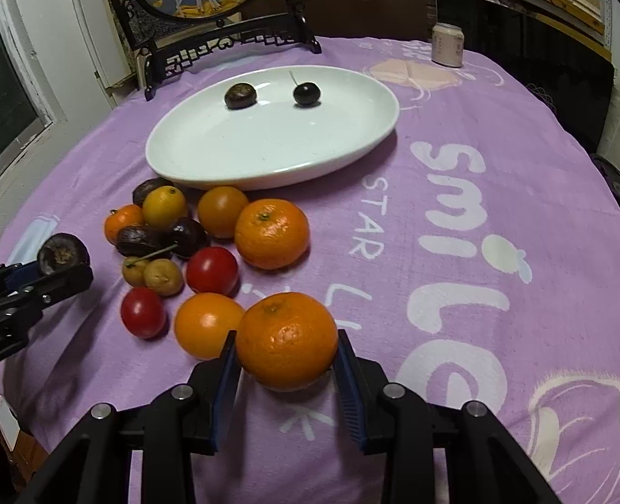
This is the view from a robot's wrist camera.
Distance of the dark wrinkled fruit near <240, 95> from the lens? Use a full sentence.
From the lens, the dark wrinkled fruit near <240, 95> is about 29.6 cm away.

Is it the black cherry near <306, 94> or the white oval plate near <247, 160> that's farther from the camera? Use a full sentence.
Comparing how far the black cherry near <306, 94> and the white oval plate near <247, 160> are from the camera, the farther is the black cherry.

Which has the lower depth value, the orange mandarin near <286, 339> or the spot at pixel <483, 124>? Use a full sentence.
Looking at the orange mandarin near <286, 339> and the spot at pixel <483, 124>, the camera sits closer to the orange mandarin near <286, 339>.

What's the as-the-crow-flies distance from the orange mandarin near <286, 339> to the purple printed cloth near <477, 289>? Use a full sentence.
The actual distance between the orange mandarin near <286, 339> and the purple printed cloth near <477, 289> is close to 12.4 cm.

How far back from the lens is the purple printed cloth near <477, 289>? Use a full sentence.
The depth of the purple printed cloth near <477, 289> is 14.9 cm.

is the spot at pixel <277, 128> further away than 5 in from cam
Yes.

